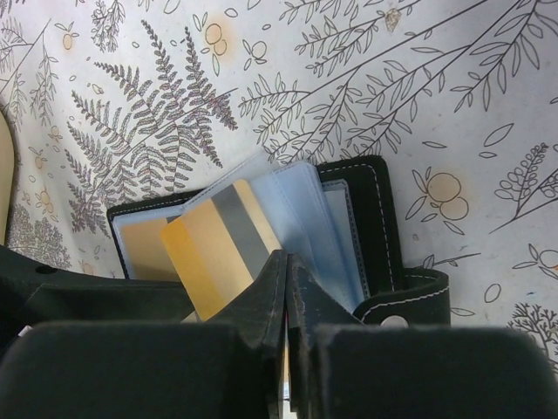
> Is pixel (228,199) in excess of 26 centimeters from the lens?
Nope
